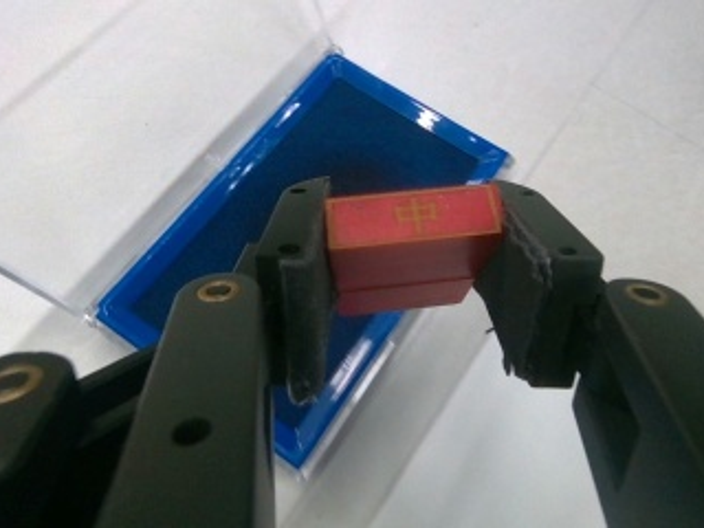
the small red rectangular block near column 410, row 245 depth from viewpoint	7.9 centimetres.
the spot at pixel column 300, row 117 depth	18.3 centimetres.
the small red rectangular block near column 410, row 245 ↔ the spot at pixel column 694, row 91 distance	21.1 centimetres.
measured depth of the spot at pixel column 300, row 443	14.1 centimetres.
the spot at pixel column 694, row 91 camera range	21.0 centimetres.
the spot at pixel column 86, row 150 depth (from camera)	19.3 centimetres.
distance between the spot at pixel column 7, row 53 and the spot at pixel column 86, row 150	6.2 centimetres.
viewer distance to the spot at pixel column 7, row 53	20.7 centimetres.
